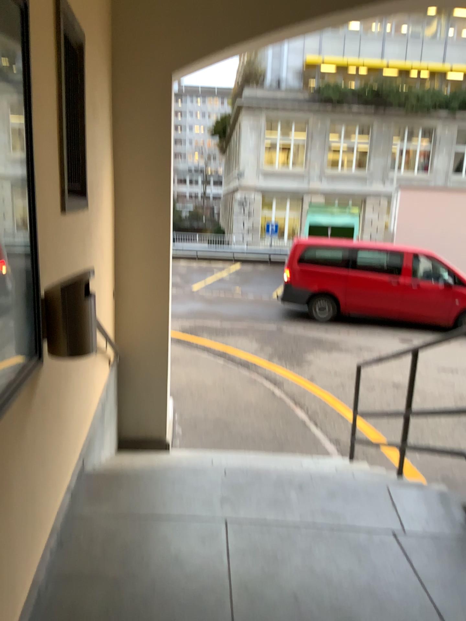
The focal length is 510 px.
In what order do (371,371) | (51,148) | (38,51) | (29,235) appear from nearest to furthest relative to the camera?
(29,235) → (38,51) → (51,148) → (371,371)

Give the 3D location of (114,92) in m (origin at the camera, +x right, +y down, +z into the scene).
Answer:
(-0.94, -1.68, 4.08)

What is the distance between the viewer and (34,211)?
157cm

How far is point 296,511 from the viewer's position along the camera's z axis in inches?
95.0

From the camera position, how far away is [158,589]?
6.13 feet

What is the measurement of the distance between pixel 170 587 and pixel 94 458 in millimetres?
1184

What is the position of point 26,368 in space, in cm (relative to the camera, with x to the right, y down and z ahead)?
(-64, 20, 159)

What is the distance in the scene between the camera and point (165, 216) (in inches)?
168

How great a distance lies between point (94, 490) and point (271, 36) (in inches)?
132

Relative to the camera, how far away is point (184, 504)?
7.89ft

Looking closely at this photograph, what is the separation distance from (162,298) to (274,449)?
5.40ft

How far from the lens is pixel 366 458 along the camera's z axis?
3562 millimetres

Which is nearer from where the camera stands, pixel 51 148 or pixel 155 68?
pixel 51 148

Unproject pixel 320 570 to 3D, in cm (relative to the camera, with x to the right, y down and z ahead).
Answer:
(35, 106, 204)

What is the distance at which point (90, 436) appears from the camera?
9.30ft

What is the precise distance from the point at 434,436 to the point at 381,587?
1.26 m

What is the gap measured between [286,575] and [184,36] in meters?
3.82

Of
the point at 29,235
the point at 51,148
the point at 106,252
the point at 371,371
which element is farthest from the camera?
the point at 371,371

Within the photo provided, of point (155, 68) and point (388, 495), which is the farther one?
point (155, 68)

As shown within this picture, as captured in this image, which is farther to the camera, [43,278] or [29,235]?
[43,278]

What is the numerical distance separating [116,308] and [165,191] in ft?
3.55

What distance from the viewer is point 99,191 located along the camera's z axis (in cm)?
324

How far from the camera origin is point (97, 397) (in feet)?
9.79
